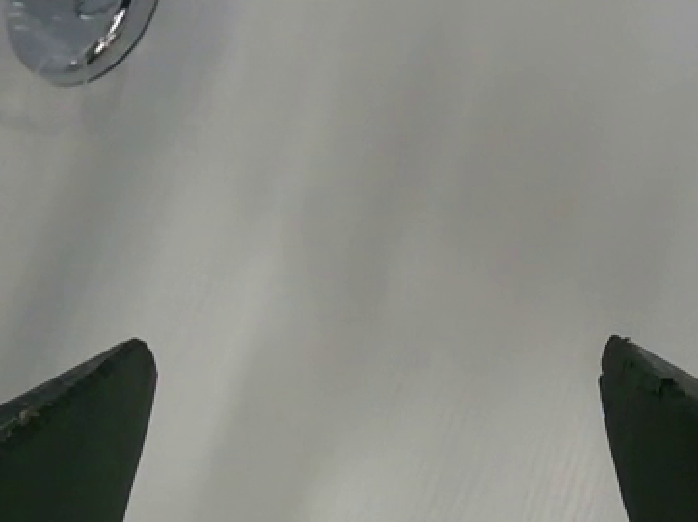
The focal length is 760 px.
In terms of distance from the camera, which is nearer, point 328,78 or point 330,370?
point 330,370

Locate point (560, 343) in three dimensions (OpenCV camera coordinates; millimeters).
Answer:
(109, 42, 383)

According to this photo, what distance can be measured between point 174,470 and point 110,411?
0.381 meters

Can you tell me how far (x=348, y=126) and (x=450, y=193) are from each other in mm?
82

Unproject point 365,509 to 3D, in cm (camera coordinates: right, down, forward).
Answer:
(1.0, 13.8, 42.2)

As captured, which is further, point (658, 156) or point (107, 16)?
point (107, 16)

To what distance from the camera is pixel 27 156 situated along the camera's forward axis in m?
0.592

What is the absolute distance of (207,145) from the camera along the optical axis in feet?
1.676

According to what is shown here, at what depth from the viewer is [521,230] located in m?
0.401

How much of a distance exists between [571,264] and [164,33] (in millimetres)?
335

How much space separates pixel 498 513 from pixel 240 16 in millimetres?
355

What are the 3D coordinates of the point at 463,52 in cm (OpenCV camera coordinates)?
(6.7, -12.0, 43.1)

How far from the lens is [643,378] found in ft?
0.407

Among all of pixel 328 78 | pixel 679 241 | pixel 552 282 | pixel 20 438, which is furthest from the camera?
pixel 328 78

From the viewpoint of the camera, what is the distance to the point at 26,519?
99mm

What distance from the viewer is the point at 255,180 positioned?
19.21 inches

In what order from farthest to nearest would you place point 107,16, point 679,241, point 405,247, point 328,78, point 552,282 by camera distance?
point 107,16 > point 328,78 > point 405,247 > point 552,282 > point 679,241

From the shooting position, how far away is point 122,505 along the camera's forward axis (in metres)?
0.135

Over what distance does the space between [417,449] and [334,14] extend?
271 mm

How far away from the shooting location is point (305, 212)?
467 millimetres

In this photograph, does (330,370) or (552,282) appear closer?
(552,282)

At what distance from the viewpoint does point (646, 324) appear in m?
0.364

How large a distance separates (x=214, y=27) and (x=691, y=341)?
366 millimetres
